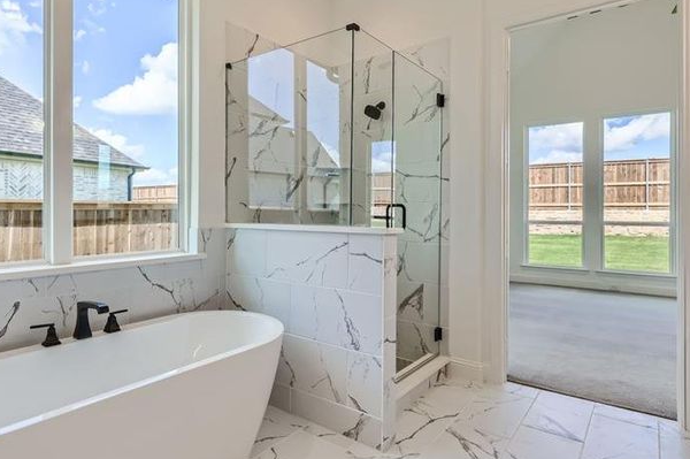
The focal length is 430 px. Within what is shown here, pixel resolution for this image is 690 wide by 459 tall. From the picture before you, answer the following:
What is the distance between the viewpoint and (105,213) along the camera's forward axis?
7.35 ft

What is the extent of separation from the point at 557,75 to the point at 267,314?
586 cm

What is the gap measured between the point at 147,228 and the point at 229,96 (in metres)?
0.97

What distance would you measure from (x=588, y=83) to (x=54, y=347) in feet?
22.4

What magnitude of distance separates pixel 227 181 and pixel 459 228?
5.17 ft

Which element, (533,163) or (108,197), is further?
(533,163)

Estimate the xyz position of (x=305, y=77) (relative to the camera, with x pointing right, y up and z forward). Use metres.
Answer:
(-0.29, 1.10, 3.04)

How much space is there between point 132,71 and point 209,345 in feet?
5.20

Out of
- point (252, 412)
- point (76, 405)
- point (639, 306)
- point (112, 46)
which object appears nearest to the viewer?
point (76, 405)

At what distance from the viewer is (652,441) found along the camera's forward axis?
7.53ft

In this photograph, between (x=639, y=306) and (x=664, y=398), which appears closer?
(x=664, y=398)

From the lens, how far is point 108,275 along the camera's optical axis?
2128mm

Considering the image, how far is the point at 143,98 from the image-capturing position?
2.38 metres

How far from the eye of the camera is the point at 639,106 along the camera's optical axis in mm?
5800

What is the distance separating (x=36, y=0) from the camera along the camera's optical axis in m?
1.92

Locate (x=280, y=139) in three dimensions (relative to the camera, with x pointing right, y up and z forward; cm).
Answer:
(-47, 64, 299)

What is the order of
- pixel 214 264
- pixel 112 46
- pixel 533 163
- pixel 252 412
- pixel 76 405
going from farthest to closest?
pixel 533 163
pixel 214 264
pixel 112 46
pixel 252 412
pixel 76 405

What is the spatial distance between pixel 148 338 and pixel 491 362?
2.11 m

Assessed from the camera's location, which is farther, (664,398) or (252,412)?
(664,398)

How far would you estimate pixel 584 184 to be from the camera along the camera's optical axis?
6.37m

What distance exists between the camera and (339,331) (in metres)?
2.24

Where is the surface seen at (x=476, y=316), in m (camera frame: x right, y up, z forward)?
(0.86, -0.57, 2.93)

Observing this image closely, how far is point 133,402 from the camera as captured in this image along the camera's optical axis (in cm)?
137
